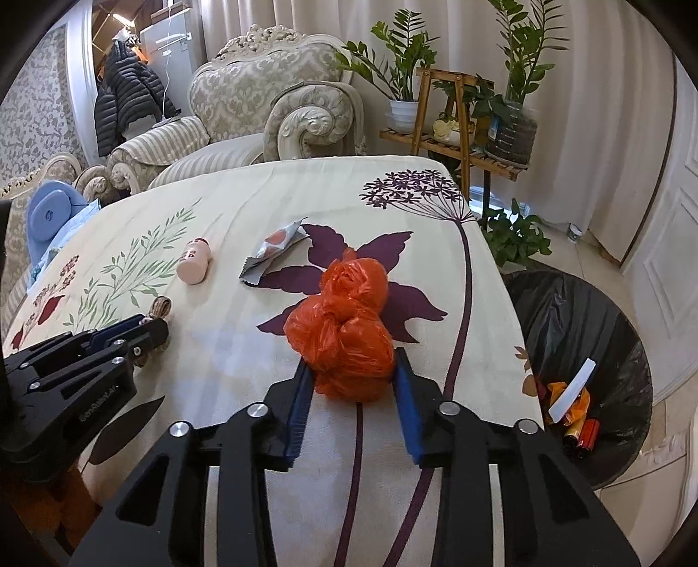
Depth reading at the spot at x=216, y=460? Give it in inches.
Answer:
The camera is 2.5in from the spot at x=216, y=460.
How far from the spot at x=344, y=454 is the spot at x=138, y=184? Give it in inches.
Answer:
I get 58.3in.
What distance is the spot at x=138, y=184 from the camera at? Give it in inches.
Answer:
The spot at x=138, y=184 sits about 36.7in away.
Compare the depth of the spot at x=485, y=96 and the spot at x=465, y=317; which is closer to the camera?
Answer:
That's the spot at x=465, y=317.
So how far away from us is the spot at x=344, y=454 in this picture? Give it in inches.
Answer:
Close to 4.2in.
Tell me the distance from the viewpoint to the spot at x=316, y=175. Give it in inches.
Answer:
12.3in, roughly.
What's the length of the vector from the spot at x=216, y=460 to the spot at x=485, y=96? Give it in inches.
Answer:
Best guess: 37.4in.
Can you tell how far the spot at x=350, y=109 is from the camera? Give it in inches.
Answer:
The depth is 29.9in.
